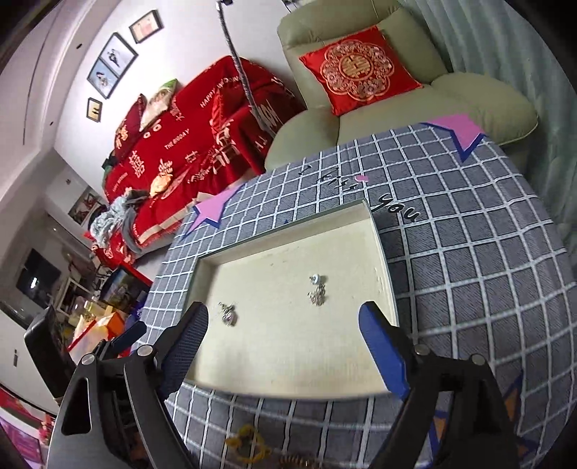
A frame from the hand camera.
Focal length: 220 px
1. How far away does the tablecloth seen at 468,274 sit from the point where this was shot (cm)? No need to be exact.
The camera is 16 cm from the tablecloth seen at 468,274.
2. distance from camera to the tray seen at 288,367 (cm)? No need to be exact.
Around 21 cm.
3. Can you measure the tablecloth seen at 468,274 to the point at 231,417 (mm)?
Best guess: 306 mm.
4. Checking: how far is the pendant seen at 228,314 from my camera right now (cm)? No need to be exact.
Depth: 29 cm.
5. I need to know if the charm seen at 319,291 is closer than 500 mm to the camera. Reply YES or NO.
YES.
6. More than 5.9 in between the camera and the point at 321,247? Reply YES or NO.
YES.
